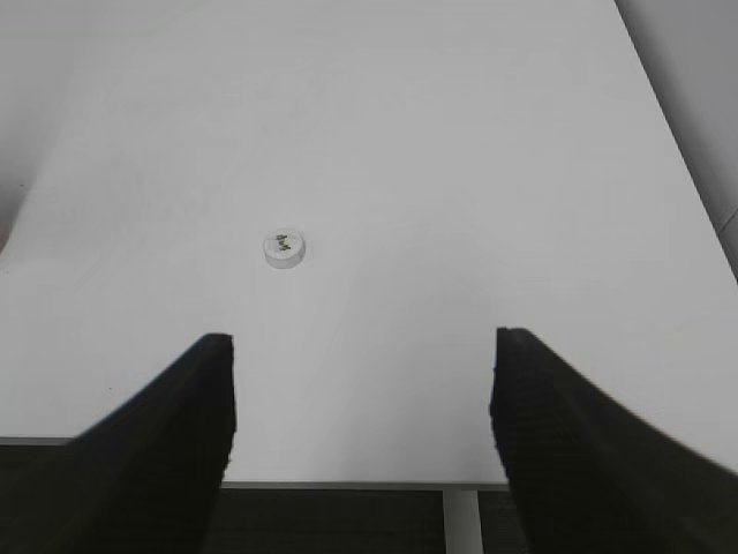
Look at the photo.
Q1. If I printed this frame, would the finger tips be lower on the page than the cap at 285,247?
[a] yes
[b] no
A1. [a]

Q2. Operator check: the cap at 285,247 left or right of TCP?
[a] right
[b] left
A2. [b]

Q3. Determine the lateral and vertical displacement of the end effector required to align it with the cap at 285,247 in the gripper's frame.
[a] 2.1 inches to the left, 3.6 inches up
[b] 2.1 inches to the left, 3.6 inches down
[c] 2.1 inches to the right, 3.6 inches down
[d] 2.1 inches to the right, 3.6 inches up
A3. [b]

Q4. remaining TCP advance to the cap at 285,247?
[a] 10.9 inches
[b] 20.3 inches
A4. [a]

